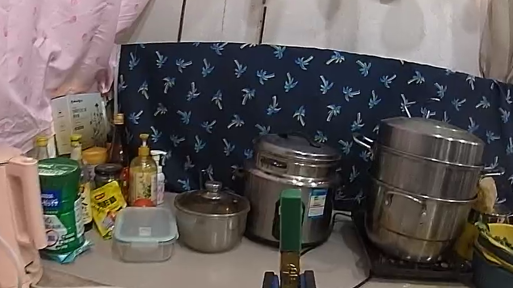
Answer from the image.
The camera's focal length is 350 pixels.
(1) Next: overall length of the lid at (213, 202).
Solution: 17.5 centimeters
